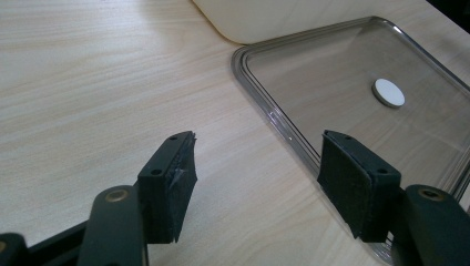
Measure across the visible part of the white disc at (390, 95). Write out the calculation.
Actual size ~ 3.4 cm
Opposite edges: (376, 81), (400, 105)
Apparent size = sqrt((400 - 376)**2 + (105 - 81)**2) = 34 px
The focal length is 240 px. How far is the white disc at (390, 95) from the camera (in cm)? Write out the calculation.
Distance = focal length * actual size / apparent size = 240 * 3.4 / 34 = 24.0 cm
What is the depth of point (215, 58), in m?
0.20
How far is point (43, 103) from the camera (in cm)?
13.9
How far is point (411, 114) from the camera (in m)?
0.25
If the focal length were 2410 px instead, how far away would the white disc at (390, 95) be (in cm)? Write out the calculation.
Distance = focal length * actual size / apparent size = 2410 * 3.4 / 34 = 241.0 cm
